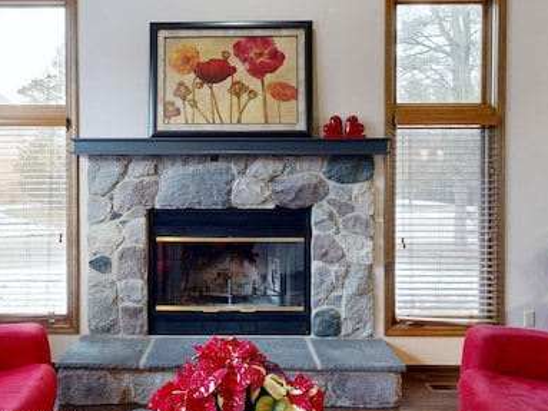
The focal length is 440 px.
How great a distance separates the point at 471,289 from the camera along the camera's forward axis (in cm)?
344

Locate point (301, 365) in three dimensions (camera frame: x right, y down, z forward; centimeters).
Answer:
(15, 97, 275)

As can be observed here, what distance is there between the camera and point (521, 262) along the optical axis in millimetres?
3399

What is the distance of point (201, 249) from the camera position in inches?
127

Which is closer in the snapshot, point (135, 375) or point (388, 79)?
point (135, 375)

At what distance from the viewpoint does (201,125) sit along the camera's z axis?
304 cm

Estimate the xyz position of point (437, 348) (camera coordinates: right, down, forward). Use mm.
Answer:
(1157, 1026, 3373)

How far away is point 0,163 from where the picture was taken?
9.89ft

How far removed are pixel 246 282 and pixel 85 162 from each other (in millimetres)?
1482

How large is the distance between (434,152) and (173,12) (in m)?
2.15

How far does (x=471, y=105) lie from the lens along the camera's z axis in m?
3.34

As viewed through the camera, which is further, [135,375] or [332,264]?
[332,264]

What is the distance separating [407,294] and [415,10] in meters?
2.08

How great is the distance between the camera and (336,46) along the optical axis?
3.16 meters

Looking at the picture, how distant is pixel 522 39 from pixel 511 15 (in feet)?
0.63

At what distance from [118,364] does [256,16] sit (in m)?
2.51

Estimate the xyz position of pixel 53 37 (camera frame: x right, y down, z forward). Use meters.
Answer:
(-1.63, -1.24, 3.05)

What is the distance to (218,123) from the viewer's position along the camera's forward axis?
306 centimetres

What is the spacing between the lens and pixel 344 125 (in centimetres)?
317

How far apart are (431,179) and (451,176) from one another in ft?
0.49

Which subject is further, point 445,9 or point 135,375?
point 445,9
